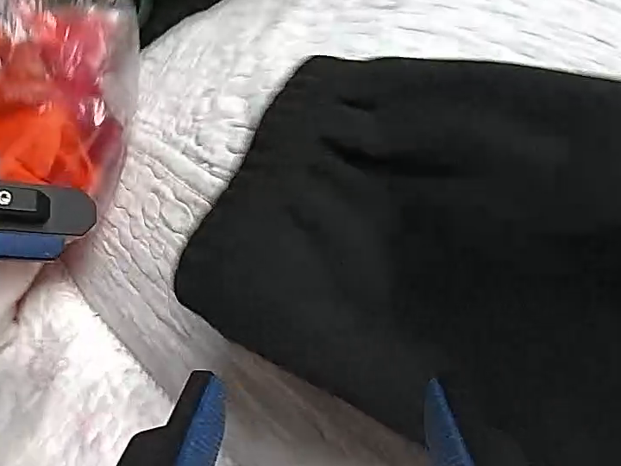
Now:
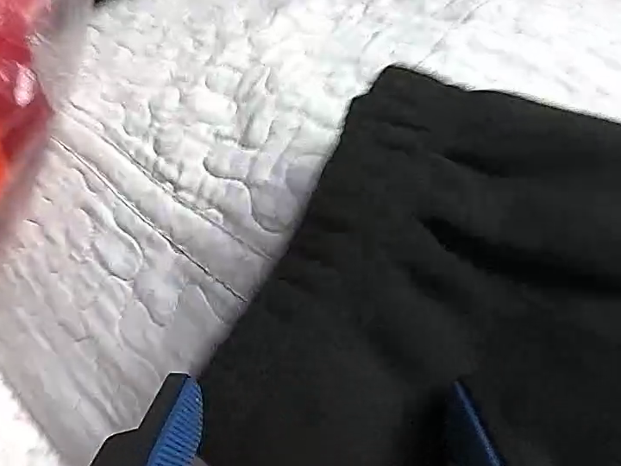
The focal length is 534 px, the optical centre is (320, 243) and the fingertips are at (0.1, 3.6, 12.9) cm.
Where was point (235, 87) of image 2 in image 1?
[245, 89]
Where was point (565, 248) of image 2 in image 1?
[434, 161]
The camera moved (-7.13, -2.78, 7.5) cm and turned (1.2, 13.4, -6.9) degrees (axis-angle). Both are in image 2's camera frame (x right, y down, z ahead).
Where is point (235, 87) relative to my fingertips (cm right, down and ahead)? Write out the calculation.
Match in image 1: (245, 89)
Lens distortion: small
Without the rotation = (245, 89) rotated by (-1.2, -13.4, 6.9) degrees = (132, 76)
Disparity in x = 132 − 235 = -103 px
Pixels from centre = 132 − 320 = -188 px
Depth = (focal length × move right − pixels from centre × move ahead) / disparity = (534 × (-7.13) − (-188) × 7.5) / (-103) = (-3807.42 − (-1410)) / (-103) = -2397.42 / (-103) = 23.3 cm
Right of the camera ≈ -3.8 cm
Down from the camera ≈ -7.1 cm
From the fingertips = (right, down, depth) − fingertips = (-3.8, -7.1, 23.3) − (0.1, 3.6, 12.9) = (-3.9, -10.7, 10.4) cm
Between the fingers? no
